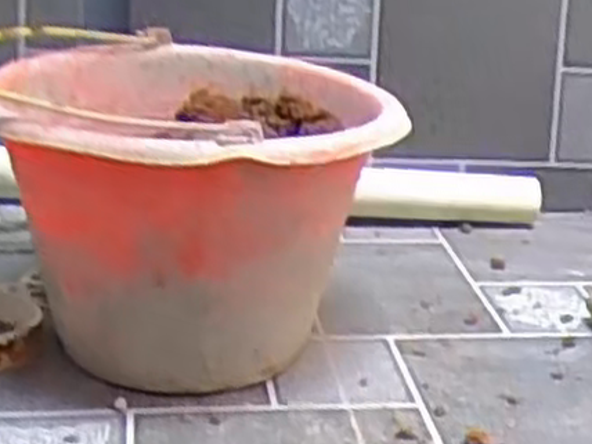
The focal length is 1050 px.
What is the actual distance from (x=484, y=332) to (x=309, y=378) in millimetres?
163

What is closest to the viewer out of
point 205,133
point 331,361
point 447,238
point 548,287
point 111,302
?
point 205,133

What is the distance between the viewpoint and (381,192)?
1041 mm

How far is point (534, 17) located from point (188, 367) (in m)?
0.597

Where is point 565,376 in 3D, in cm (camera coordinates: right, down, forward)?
(20.2, 11.6, 78.1)

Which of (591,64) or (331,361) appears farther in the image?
(591,64)

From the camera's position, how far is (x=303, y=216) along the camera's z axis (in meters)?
0.690

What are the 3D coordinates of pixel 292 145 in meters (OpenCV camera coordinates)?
(-0.002, -0.046, 0.632)

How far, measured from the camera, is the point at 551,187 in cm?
109.0

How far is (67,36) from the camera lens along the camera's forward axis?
0.829 metres

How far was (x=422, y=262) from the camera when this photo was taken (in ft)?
3.159

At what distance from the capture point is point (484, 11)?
1.092 meters

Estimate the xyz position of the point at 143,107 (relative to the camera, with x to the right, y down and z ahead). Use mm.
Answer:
(-126, -95, 871)

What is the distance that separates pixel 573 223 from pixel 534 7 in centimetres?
23.2

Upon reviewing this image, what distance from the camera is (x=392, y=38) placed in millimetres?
1105

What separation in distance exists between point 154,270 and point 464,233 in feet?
1.437

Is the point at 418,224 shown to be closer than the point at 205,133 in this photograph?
No

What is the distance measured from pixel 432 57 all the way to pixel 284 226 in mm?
498

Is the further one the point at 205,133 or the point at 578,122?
the point at 578,122

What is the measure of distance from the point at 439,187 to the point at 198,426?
1.453 feet

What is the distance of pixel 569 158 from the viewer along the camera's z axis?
1.096 m

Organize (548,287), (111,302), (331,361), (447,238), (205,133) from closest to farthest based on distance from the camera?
(205,133)
(111,302)
(331,361)
(548,287)
(447,238)

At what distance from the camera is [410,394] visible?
741 mm
